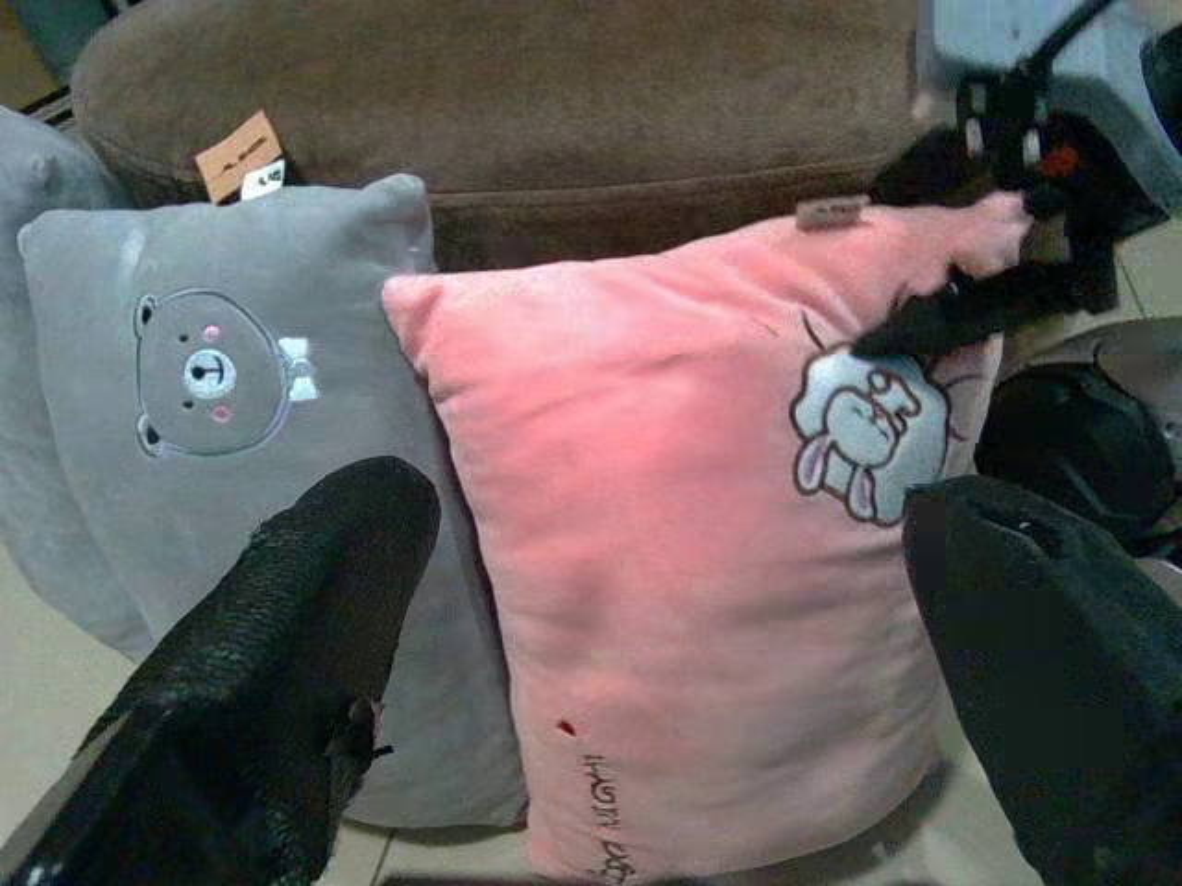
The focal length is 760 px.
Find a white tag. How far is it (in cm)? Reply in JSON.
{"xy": [265, 179], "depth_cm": 36.3}
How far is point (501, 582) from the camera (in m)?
0.38
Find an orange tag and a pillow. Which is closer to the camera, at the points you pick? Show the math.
Orange tag: pixel (252, 146), depth ≈ 38.4 cm
Pillow: pixel (687, 469), depth ≈ 31.5 cm
Compare the depths: 31.5 < 38.4
Closer: pillow
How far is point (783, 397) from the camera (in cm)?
31.0
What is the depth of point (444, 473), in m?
0.36
